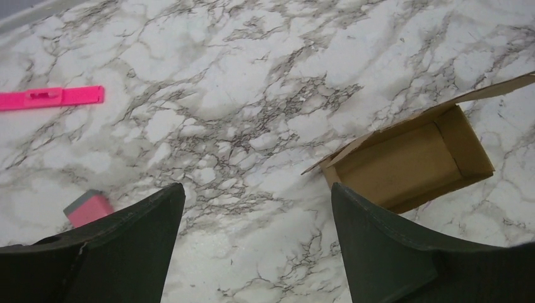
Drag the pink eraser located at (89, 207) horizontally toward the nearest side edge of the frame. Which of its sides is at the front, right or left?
left
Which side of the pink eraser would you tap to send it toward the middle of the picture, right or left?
left
